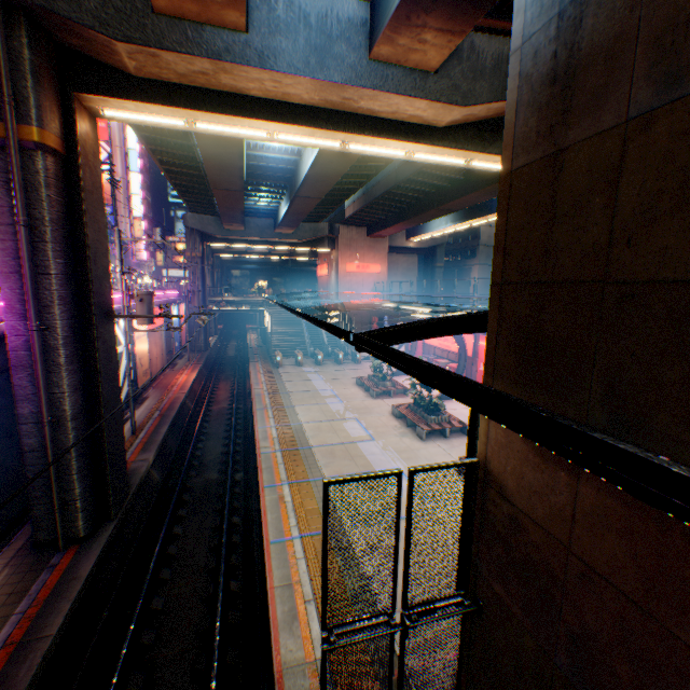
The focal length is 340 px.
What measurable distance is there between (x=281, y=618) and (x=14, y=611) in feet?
20.1

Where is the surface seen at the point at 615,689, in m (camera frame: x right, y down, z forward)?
(2.72, 3.47, 3.48)

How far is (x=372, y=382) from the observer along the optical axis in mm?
25828

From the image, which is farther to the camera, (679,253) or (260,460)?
(260,460)

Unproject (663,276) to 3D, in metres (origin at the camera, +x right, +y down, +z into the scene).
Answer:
(2.76, -0.59, 2.98)

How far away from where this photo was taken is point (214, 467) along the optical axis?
1683 centimetres

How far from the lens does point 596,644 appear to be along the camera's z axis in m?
3.65

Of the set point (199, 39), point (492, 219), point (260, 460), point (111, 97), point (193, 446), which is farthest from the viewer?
point (492, 219)

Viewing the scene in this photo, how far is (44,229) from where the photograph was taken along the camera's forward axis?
8773 millimetres

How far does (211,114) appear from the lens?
399 inches

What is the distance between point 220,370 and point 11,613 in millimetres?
28799

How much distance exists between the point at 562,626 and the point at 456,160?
1393cm

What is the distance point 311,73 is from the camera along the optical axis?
9.33 m

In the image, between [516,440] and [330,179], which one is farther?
[330,179]

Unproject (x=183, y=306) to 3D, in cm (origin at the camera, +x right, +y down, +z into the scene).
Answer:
(-1710, -406, 3659)

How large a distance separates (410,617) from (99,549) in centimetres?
935

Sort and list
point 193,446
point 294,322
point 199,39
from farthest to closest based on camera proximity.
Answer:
point 294,322
point 193,446
point 199,39

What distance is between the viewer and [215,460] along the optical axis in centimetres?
1747

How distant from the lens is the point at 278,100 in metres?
10.5

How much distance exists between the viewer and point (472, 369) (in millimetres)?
24516

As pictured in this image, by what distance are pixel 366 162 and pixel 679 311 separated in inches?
871

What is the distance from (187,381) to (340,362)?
14.1 m

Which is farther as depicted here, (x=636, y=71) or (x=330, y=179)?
(x=330, y=179)
